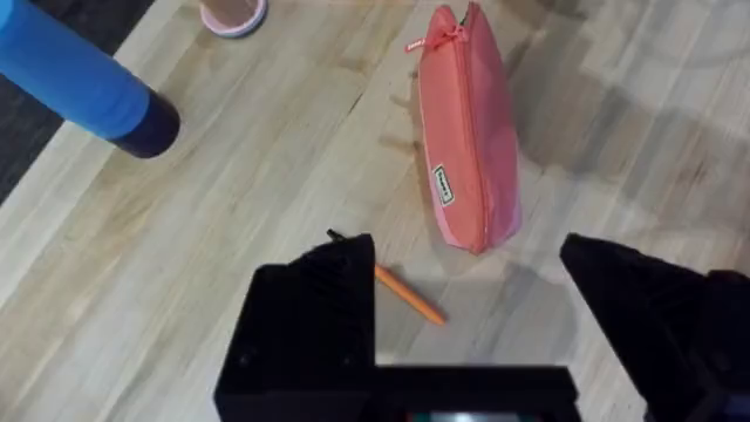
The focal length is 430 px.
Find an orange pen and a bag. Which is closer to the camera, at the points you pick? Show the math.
Orange pen: at (409, 292), depth ≈ 40.9 cm
Bag: at (470, 129), depth ≈ 35.1 cm
Depths: 35.1 < 40.9
Closer to the camera: bag
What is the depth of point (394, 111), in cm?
46.6
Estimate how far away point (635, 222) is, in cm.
40.3
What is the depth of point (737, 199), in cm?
39.5
